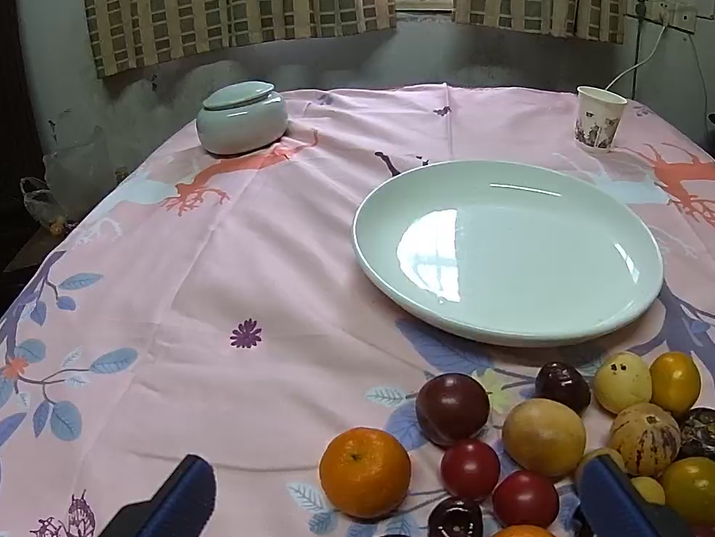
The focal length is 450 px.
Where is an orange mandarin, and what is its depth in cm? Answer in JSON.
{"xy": [365, 472], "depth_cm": 19.8}
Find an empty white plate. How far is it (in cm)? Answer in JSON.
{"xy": [509, 250], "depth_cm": 36.6}
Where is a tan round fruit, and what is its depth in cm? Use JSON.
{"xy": [543, 437], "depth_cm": 21.0}
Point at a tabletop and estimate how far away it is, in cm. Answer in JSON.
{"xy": [221, 276], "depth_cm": 35.6}
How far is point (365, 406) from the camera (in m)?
0.263
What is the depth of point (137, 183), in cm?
51.2
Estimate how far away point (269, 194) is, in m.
0.469
